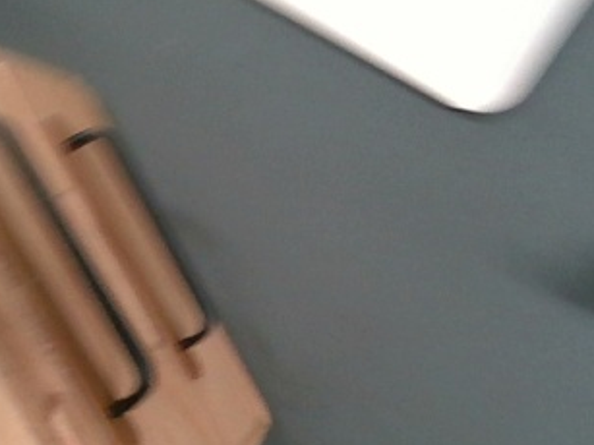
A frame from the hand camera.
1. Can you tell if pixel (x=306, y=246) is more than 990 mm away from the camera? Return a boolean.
False
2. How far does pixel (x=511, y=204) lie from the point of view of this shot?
599 mm.
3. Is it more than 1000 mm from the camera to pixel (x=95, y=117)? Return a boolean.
False
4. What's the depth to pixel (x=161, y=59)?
631 mm.
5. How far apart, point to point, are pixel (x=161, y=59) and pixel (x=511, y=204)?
305 mm.
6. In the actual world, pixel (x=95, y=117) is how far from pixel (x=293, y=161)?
167 mm.
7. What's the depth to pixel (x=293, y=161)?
622 mm.
